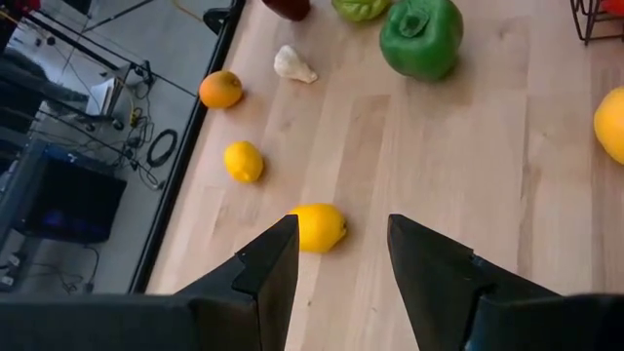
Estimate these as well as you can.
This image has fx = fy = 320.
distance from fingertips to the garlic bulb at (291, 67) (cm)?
Approximately 38.5 cm
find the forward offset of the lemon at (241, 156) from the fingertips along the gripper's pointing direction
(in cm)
Approximately 30.9 cm
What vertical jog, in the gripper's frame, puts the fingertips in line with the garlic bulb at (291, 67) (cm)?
Up: 5.1 cm
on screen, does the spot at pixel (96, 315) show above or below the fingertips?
Below
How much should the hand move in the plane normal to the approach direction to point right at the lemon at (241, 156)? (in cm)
Left: 10.9 cm / down: 6.0 cm
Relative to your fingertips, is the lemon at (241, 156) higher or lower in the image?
Higher
